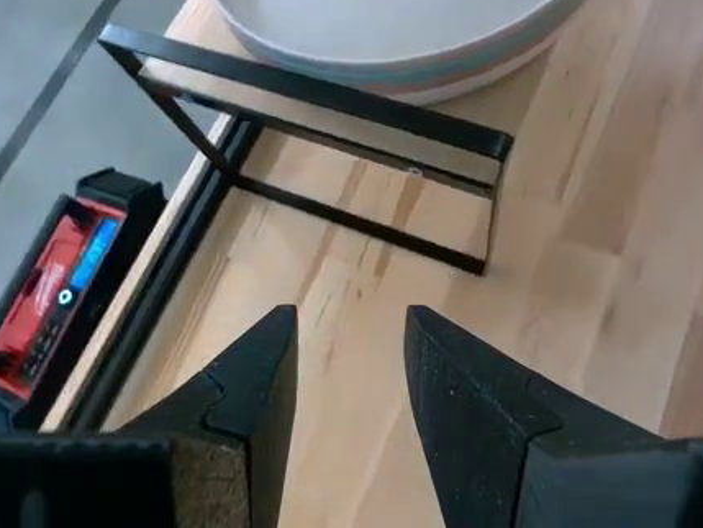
For the fingers to point straight at the pale plate at pixel column 405, row 4, how much horizontal and vertical travel is needed, in mm? A rough figure will do.
35 millimetres right, then 74 millimetres up

I need the approach-axis distance from the fingertips to the pale plate at pixel column 405, row 4. Report lengths in mm. A rough figure will do.
approx. 180 millimetres

